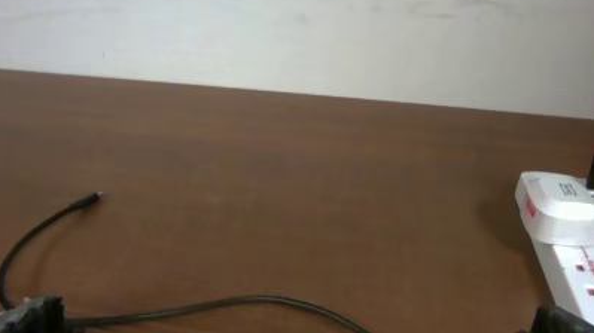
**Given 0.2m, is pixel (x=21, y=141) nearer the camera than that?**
No.

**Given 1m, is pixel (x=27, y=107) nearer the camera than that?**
Yes.

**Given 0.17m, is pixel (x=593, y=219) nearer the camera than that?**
No.

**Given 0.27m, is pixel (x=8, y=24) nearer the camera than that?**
No.

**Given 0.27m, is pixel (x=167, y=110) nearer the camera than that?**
No.

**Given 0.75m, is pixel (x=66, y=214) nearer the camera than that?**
Yes.

